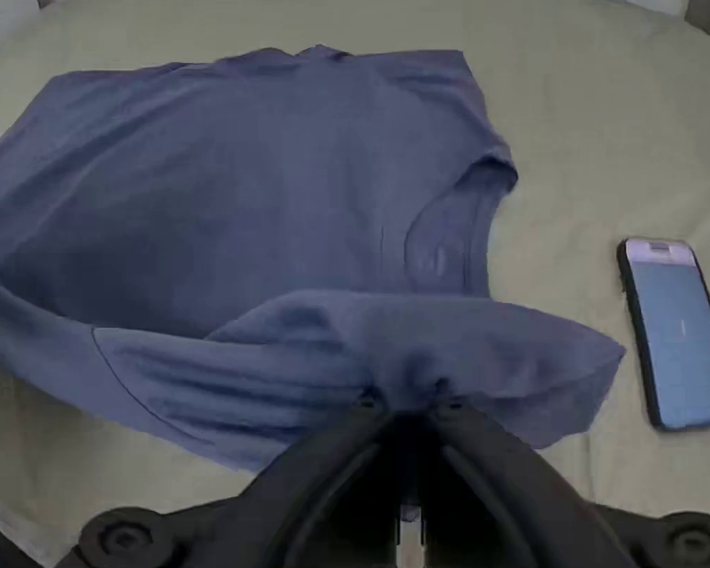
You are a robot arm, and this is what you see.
camera-to-spot at pixel (294, 198) distance:
304 millimetres
the spot at pixel (664, 133) camera range:
321 millimetres
lens-to-spot at pixel (661, 405) distance:
189 millimetres
depth at the spot at pixel (532, 263):
259 millimetres
